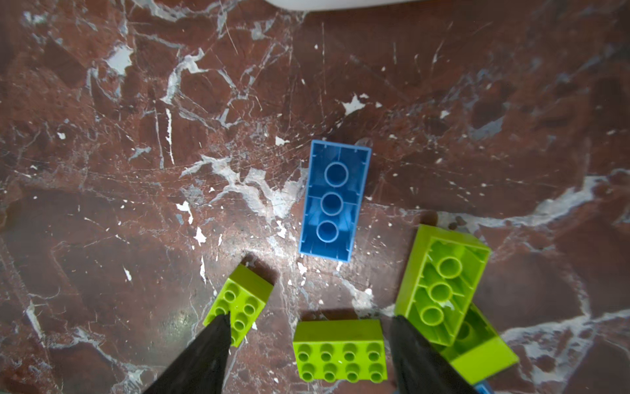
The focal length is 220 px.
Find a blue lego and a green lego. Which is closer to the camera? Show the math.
Blue lego: at (340, 162), depth ≈ 12.2 cm
Green lego: at (340, 349), depth ≈ 15.4 cm
Comparison: 12.2 < 15.4
Answer: blue lego
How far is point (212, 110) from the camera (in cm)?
14.7
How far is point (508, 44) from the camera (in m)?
0.115
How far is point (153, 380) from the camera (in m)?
0.222
